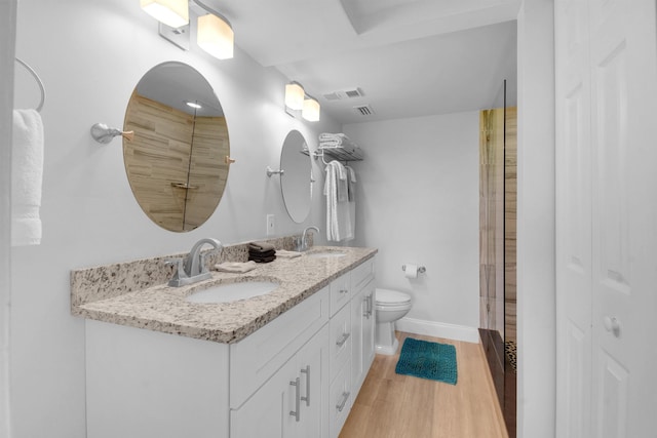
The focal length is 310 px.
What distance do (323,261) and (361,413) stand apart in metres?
0.95

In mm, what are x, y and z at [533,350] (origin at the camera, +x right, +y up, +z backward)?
(872, -560, -1307)

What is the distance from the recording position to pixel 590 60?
3.15ft

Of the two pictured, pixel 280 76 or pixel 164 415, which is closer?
pixel 164 415

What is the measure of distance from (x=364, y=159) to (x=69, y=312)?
2.80 meters

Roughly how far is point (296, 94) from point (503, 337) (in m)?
2.06

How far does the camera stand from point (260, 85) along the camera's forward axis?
192 cm

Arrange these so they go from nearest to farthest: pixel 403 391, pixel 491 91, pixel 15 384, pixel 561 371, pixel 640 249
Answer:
pixel 640 249 < pixel 15 384 < pixel 561 371 < pixel 403 391 < pixel 491 91

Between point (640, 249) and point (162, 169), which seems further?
point (162, 169)

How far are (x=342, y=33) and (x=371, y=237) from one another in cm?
211

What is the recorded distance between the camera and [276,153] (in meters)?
2.11

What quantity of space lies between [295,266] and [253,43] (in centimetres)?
124

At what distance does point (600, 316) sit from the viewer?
2.95 ft

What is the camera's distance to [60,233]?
935 millimetres

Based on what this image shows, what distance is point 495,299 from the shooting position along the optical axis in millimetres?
2146

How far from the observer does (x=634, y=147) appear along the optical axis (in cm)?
73

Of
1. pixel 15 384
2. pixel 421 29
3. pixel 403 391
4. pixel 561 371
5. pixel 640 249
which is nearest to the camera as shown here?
pixel 640 249

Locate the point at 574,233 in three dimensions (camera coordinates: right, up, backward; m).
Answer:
(0.87, -0.05, -1.09)

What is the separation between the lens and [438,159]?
3.02 meters

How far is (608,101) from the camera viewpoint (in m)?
0.85

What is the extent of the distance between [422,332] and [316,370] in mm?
2121

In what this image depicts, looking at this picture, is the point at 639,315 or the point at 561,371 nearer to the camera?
the point at 639,315

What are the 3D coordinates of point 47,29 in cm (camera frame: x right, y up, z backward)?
(-83, 56, -91)
